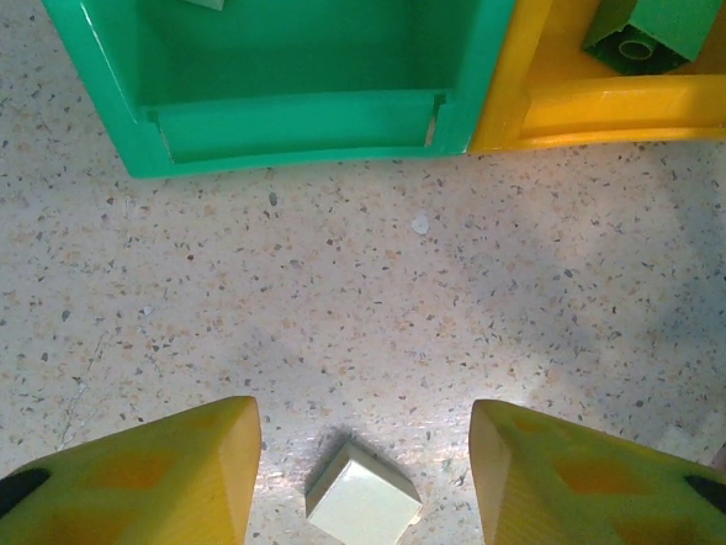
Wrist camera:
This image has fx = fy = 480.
The green lego at (660,9) stays where it is. Does the cream lego at (360,501) need to move up or down in the image to get there? Up
With the cream lego at (360,501) as the goal, is the required motion of the green lego at (660,9) to the left or to the right in the image? Left
